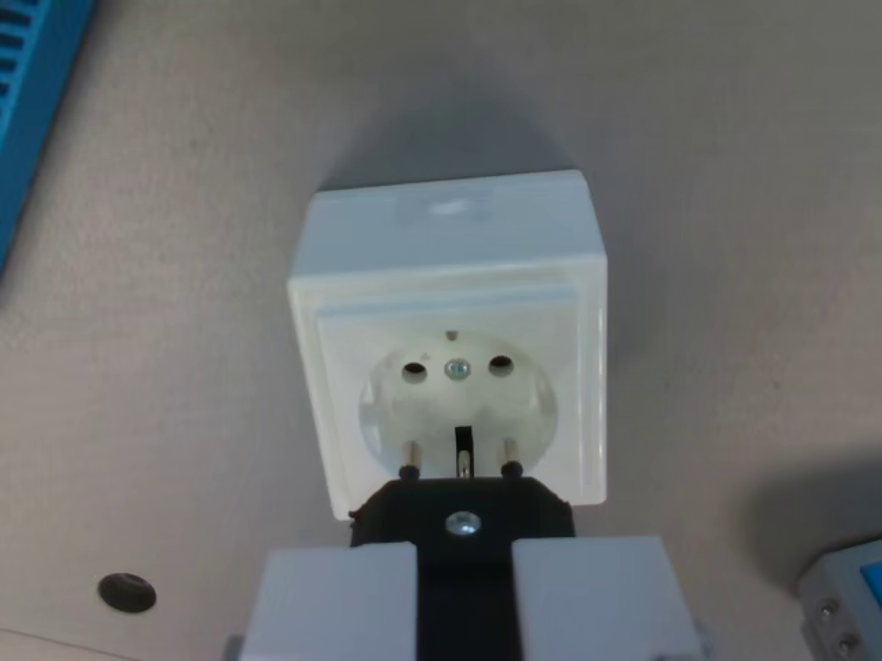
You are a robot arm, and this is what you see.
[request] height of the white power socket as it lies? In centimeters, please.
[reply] approx. 5.1 cm
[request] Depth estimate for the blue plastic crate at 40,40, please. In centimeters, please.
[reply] approx. 15.2 cm
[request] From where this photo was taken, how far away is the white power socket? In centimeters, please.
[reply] approx. 15.6 cm
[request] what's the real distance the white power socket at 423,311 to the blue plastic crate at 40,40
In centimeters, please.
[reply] approx. 8.4 cm
